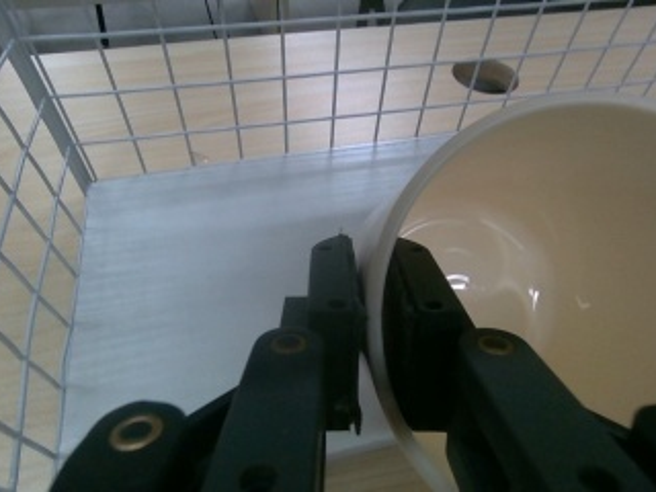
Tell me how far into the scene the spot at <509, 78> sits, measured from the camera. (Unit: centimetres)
around 33.2 centimetres
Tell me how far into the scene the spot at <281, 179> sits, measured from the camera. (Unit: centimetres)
around 23.1 centimetres
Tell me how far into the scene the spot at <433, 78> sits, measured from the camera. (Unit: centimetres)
around 32.7 centimetres
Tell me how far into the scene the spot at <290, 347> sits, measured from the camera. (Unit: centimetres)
around 7.1 centimetres
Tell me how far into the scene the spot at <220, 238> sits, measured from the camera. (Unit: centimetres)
around 20.5 centimetres
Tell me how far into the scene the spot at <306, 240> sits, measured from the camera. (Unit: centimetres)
around 20.7 centimetres
